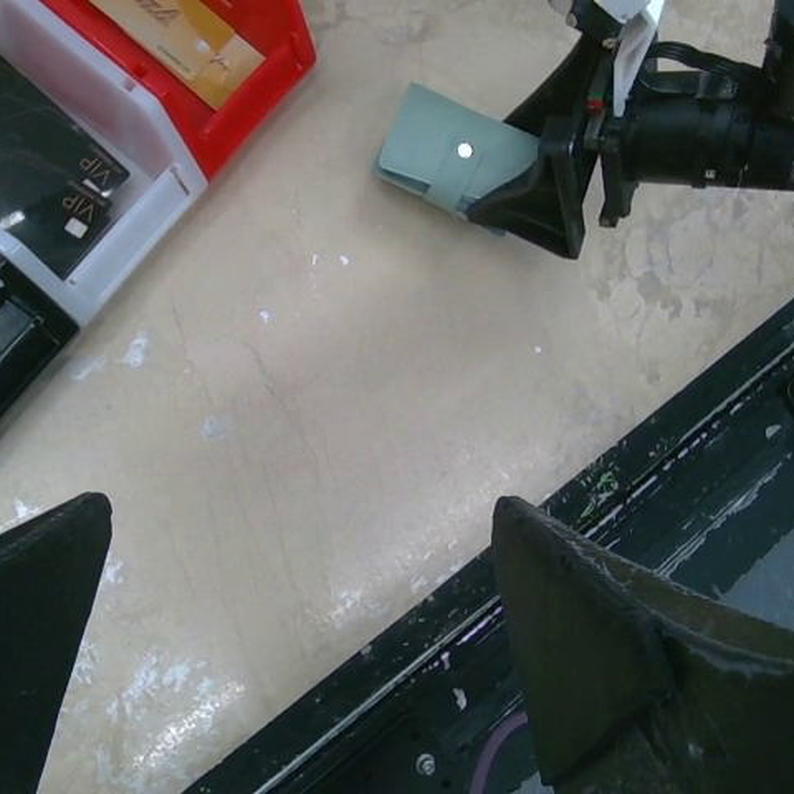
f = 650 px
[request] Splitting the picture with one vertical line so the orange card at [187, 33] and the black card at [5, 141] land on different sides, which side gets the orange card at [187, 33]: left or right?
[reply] right
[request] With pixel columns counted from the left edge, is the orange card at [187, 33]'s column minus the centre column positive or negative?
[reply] negative
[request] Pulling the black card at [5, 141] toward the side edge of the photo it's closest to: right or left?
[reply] left
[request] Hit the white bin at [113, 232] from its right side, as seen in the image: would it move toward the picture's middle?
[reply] no
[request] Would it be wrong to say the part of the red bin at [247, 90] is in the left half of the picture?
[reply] no
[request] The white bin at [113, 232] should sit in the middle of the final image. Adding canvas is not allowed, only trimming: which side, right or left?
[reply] right
